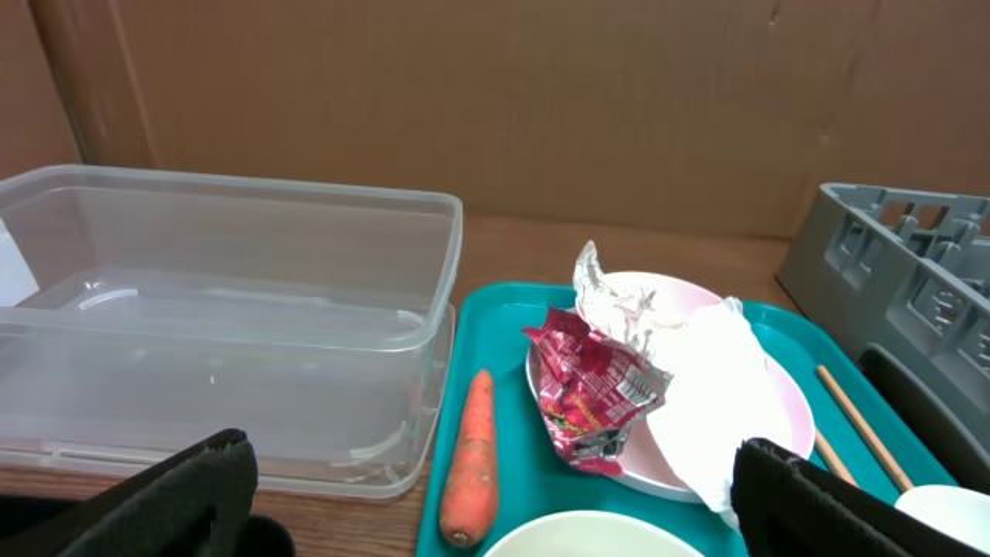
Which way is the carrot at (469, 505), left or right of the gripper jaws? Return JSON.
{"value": "left"}
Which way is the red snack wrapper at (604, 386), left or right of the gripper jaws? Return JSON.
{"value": "right"}
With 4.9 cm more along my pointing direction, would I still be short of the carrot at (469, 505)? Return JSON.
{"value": true}
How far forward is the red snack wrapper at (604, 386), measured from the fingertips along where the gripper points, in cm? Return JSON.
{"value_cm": 17.0}
